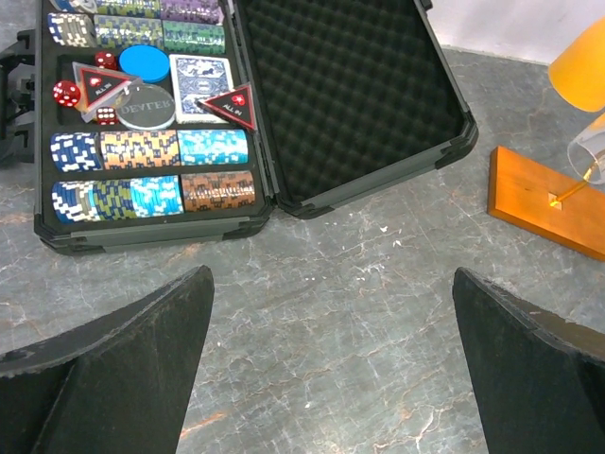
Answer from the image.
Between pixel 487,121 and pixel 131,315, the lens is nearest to pixel 131,315.
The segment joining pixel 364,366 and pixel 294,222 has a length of 18.0 centimeters.
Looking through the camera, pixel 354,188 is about 40.5 centimeters away.
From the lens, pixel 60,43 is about 45.1 centimeters away.
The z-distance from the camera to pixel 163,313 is 10.9 centimeters.
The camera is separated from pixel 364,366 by 43.3 centimeters.
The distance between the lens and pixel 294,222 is 48.6 centimeters.
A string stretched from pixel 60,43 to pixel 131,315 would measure 46.1 centimeters.
